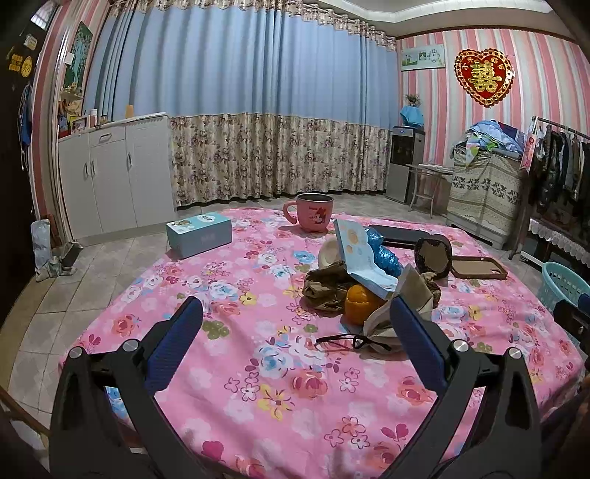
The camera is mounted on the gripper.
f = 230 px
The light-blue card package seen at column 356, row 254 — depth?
The range from the camera to the light-blue card package seen at column 356, row 254 is 0.286 m.
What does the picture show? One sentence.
A gripper reaches towards a table with a flowery cover and assorted items on it, in a room with long curtains and striped walls.
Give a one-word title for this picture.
Clutter
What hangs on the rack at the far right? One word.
Clothes
